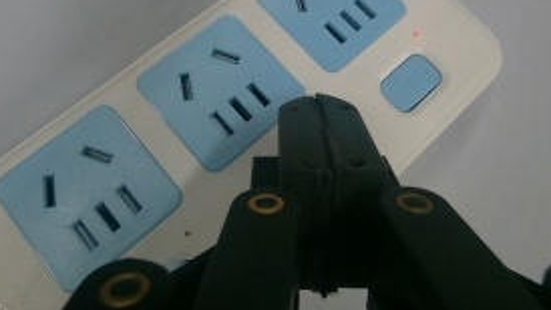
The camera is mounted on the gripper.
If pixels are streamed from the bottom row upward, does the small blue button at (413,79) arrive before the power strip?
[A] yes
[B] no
A
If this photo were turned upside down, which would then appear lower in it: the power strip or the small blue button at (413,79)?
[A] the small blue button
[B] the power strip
B
